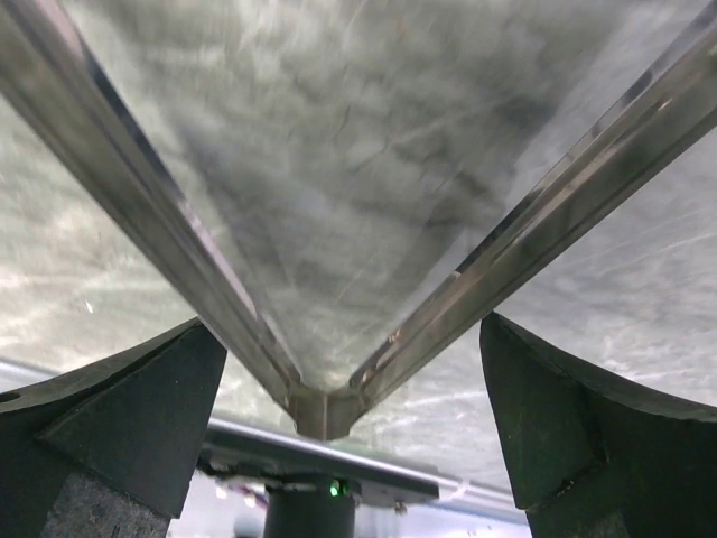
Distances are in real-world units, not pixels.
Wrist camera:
So how far is pixel (98, 368) from pixel (589, 337)?
About 16.1 centimetres

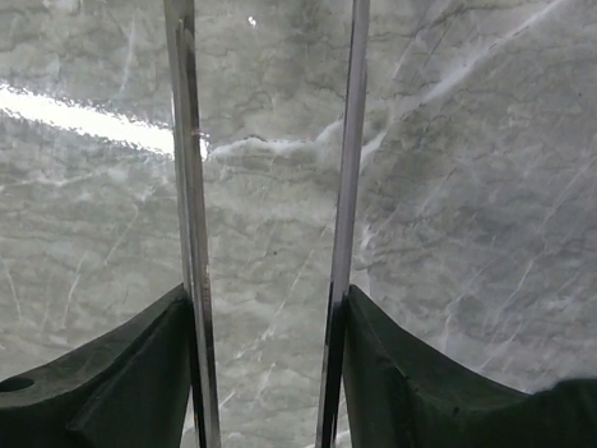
So how far is pixel (170, 5) from pixel (450, 322)?
About 16.5 centimetres

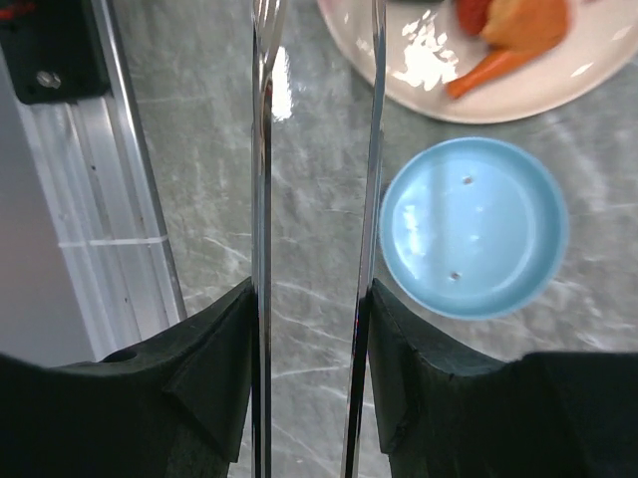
So how far is pixel (563, 215) from pixel (45, 137)?
About 36.6 centimetres

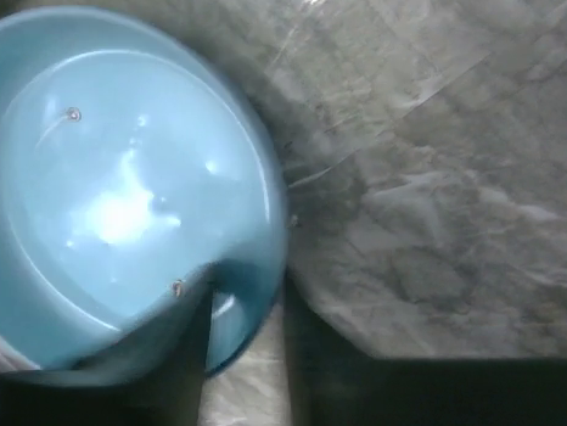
So how far is pixel (363, 229) from pixel (521, 7)?
About 6.8 centimetres

